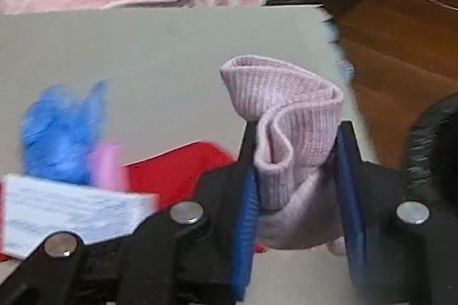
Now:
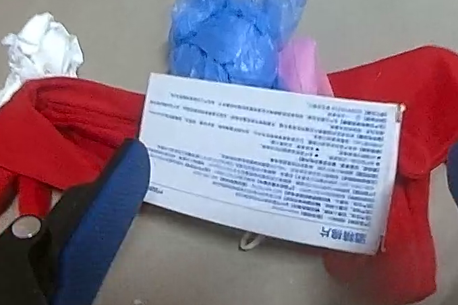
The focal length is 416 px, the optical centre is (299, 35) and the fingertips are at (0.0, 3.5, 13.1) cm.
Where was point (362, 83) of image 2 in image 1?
[150, 171]
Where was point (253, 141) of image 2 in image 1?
[63, 217]
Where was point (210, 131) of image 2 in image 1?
[39, 211]
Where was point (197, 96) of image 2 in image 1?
[32, 188]
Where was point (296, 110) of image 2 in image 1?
[84, 198]
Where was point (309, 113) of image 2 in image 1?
[91, 200]
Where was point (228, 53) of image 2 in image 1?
[54, 157]
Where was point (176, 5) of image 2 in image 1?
[23, 120]
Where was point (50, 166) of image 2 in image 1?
out of view
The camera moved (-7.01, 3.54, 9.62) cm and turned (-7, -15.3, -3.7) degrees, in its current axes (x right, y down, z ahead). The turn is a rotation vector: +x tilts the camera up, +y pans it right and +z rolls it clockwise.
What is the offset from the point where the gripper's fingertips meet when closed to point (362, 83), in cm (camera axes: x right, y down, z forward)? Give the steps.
Match in image 1: (150, 171)
Lens distortion: too large to triangulate
Depth ≈ 21.5 cm
Right of the camera = (x - centre x) * depth / focal length = (362 - 299) * 21.5 / 416 = 3.3 cm
Down from the camera = (y - centre y) * depth / focal length = (83 - 35) * 21.5 / 416 = 2.5 cm
Offset = (right, down, depth) - fingertips = (3.3, 2.5, 21.5) - (0.0, 3.5, 13.1) = (3.3, -1.0, 8.4) cm
Would the fingertips close on that exact spot? no
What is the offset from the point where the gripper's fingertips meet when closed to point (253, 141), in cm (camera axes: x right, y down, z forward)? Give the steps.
Match in image 1: (63, 217)
Lens distortion: too large to triangulate
Depth ≈ 14.6 cm
Right of the camera = (x - centre x) * depth / focal length = (253 - 299) * 14.6 / 416 = -1.6 cm
Down from the camera = (y - centre y) * depth / focal length = (141 - 35) * 14.6 / 416 = 3.7 cm
Offset = (right, down, depth) - fingertips = (-1.6, 3.7, 14.6) - (0.0, 3.5, 13.1) = (-1.6, 0.2, 1.5) cm
Would the fingertips close on that exact spot? maybe
